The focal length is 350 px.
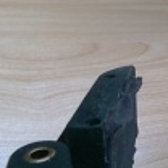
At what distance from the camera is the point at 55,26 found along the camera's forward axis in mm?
290

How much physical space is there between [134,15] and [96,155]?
0.253 metres

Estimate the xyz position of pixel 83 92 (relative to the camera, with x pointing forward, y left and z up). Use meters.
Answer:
(0.256, -0.001, -0.006)

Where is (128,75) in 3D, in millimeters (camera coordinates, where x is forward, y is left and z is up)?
(96, -12, 2)

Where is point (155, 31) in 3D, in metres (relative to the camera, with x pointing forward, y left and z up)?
(0.305, -0.063, 0.047)

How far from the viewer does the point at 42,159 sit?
73mm

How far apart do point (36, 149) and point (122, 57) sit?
214 millimetres

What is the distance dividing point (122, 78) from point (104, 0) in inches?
9.22

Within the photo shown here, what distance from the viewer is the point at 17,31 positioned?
281 millimetres

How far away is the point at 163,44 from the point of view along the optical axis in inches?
11.70

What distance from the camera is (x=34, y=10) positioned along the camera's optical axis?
297 mm

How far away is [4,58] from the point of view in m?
0.264

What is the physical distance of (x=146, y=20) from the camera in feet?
1.025

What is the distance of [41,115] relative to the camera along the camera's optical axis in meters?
0.242

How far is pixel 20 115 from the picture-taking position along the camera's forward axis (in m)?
0.240
